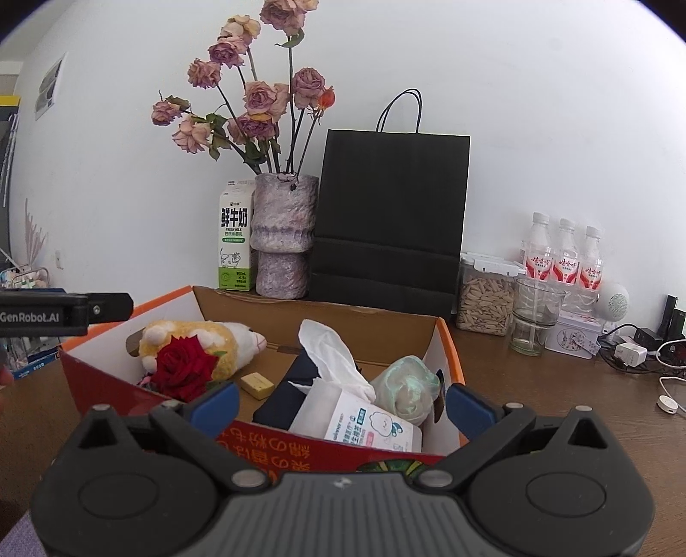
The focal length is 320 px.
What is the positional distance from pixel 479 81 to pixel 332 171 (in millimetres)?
366

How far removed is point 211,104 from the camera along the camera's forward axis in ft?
2.125

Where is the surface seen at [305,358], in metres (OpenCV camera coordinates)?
(-0.039, 0.049, 0.323)

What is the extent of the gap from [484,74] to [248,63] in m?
0.551

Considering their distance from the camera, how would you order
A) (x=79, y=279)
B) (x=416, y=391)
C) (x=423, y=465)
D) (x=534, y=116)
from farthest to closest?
(x=79, y=279), (x=534, y=116), (x=416, y=391), (x=423, y=465)

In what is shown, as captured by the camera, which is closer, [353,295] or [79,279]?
[353,295]

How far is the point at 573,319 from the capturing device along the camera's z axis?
434 mm

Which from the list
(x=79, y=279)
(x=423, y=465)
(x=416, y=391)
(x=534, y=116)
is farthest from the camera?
(x=79, y=279)

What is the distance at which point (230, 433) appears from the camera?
16.4cm

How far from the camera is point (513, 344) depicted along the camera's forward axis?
0.459 m

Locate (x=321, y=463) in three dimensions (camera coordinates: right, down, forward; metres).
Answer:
(-0.012, 0.083, 0.159)

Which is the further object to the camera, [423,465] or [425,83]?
[425,83]

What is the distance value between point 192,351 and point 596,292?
0.661 metres

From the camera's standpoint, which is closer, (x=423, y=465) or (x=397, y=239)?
(x=423, y=465)

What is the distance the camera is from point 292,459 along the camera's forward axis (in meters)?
0.162

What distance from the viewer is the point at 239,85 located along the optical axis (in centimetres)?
61.1

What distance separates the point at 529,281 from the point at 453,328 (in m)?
0.156

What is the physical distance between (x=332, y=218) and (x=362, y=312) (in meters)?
0.236

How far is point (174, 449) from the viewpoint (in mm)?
67

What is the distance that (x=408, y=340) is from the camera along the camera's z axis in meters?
0.367

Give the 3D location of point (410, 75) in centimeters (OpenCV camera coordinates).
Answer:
(13.5, -47.8, 51.0)

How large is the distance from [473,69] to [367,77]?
0.223 m

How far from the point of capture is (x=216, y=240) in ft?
2.447
